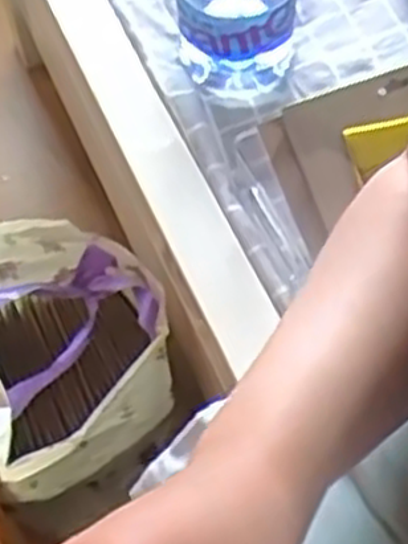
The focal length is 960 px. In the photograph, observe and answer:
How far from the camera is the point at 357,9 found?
876 millimetres

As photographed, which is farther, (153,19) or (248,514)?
(153,19)

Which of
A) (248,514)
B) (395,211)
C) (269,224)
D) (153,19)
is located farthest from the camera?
(153,19)

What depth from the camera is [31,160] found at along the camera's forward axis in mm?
1552

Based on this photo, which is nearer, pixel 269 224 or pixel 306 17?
pixel 269 224

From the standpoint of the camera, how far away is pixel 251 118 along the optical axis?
0.825m

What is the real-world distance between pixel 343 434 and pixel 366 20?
58.6 centimetres

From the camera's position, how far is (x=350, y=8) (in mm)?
876

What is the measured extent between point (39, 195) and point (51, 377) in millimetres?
711

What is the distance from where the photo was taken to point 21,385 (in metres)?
0.909

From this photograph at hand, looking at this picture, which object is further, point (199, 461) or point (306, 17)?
point (306, 17)

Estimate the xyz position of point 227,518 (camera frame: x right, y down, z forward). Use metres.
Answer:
(0.008, 0.080, 0.315)

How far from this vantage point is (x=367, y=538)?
0.465 meters

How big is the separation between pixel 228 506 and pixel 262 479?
0.024 m

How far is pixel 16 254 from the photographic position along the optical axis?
1.006m

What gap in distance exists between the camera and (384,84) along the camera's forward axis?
74.1cm

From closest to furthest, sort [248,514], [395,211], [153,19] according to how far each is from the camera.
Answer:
[248,514] < [395,211] < [153,19]

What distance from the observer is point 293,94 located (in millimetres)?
845

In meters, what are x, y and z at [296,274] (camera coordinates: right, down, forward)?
(0.068, 0.002, 0.706)

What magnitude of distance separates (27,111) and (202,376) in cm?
70.1

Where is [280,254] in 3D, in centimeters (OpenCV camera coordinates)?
(5.8, -1.3, 72.5)

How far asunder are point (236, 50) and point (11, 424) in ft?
1.276

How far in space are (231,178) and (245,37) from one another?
118mm
